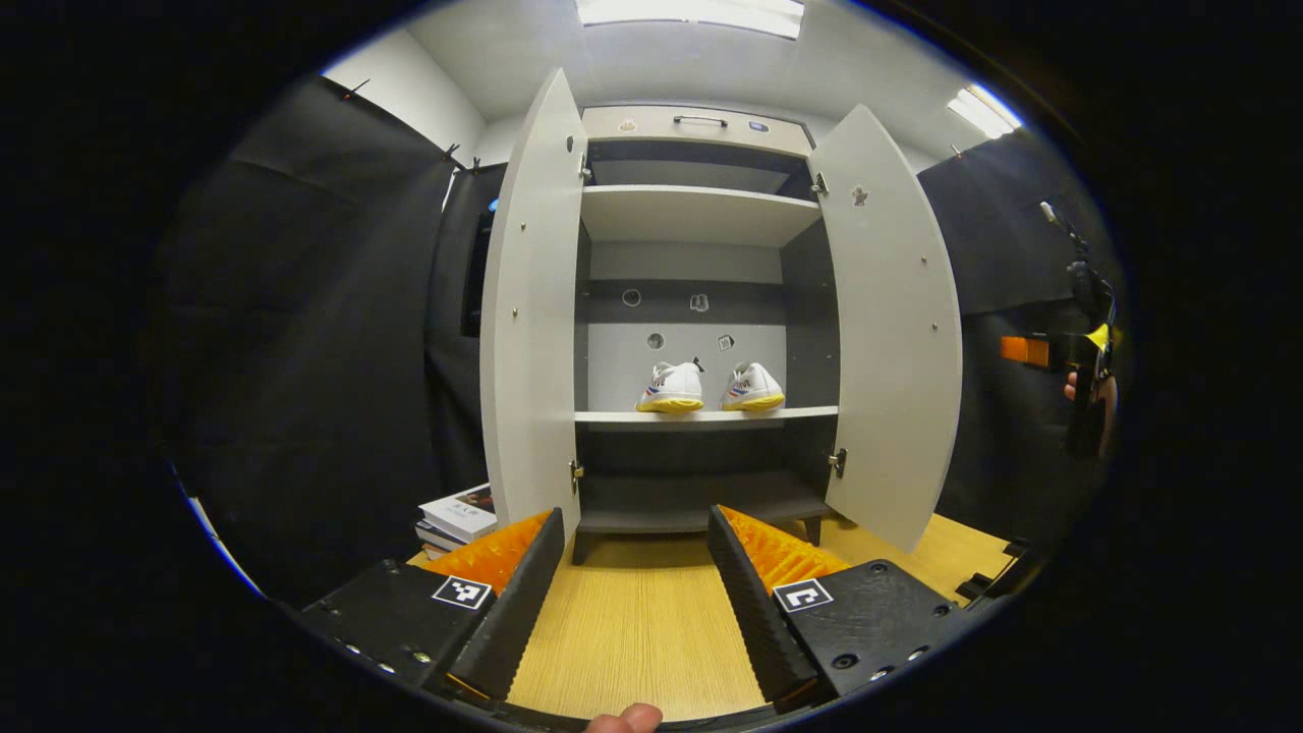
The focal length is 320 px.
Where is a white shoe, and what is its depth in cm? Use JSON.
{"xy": [672, 395], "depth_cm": 43.2}
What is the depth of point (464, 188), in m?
0.851
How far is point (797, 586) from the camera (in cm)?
6.7
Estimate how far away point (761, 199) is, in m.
0.463
